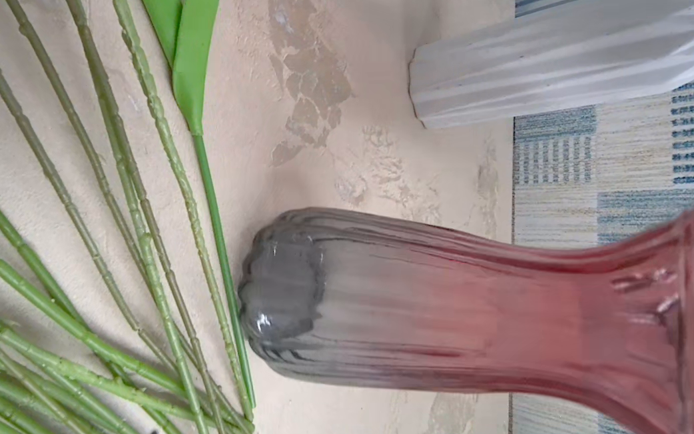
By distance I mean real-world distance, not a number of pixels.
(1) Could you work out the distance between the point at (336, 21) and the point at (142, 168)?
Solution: 21.4 centimeters
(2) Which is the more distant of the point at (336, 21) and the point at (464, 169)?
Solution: the point at (464, 169)
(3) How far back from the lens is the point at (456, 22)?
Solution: 56.9 centimeters
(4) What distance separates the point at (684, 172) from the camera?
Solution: 69.5 centimeters
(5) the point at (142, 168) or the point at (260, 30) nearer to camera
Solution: the point at (142, 168)
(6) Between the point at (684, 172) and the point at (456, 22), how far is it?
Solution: 37.5 centimeters
